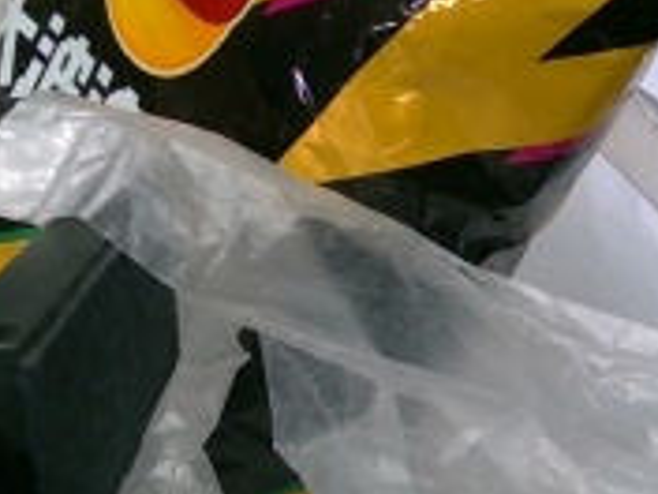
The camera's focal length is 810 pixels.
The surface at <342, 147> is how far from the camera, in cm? 11.3 centimetres
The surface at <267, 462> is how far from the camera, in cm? 12.5 centimetres
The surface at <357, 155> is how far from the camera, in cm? 11.3 centimetres
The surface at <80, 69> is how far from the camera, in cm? 15.1 centimetres
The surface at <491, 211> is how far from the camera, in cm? 9.9 centimetres
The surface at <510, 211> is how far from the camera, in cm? 9.8 centimetres
